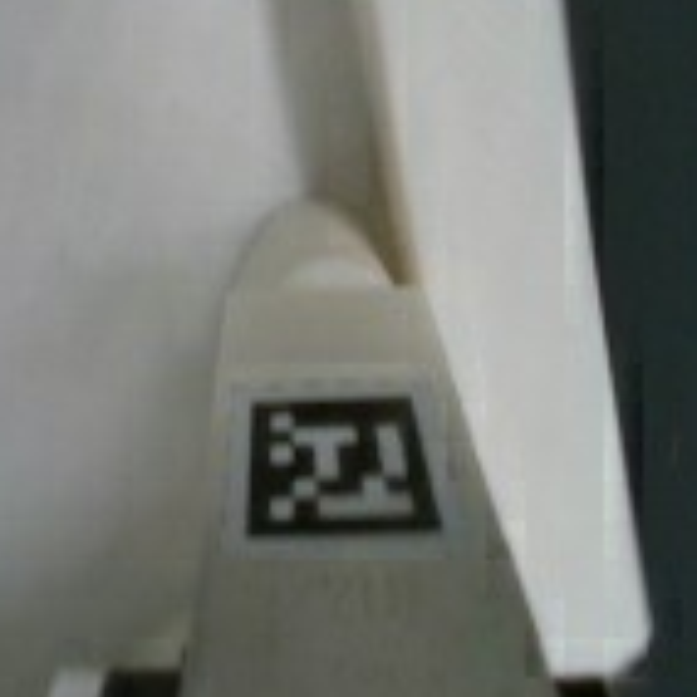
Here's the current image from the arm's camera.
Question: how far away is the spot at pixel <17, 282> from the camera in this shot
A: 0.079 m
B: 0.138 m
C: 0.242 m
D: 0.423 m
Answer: B

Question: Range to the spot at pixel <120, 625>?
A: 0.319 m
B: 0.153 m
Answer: B

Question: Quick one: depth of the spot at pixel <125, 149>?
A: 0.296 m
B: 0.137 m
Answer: B

